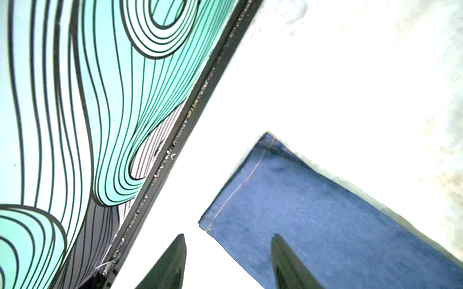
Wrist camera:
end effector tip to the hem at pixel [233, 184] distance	14 centimetres
